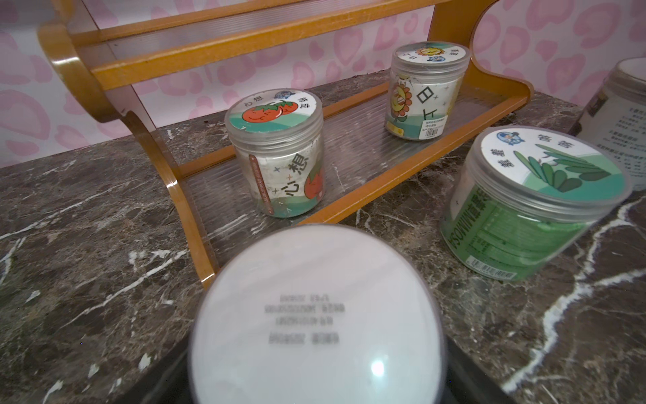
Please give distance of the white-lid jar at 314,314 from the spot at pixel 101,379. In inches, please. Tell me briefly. Roughly 7.8 inches in a straight line.
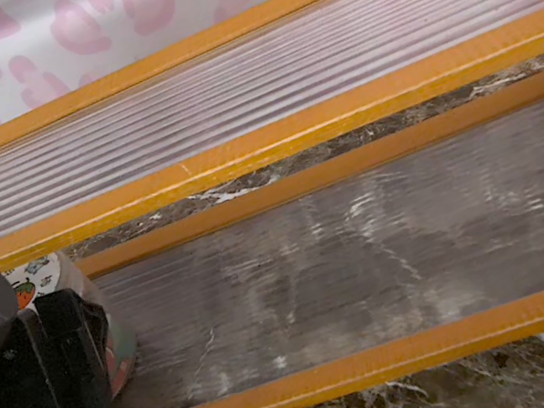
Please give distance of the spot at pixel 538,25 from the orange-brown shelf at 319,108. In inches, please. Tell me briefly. Roughly 4.1 inches in a straight line.
